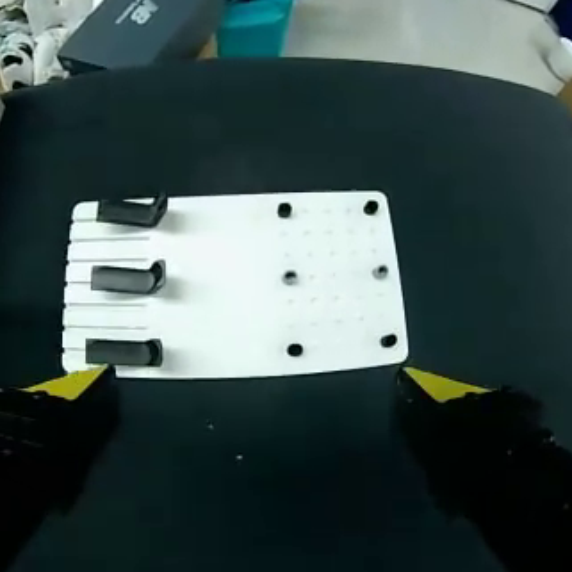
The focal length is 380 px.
The camera sees the board at a depth of 31 cm.
Width-wise, the board comes in at 16 cm.
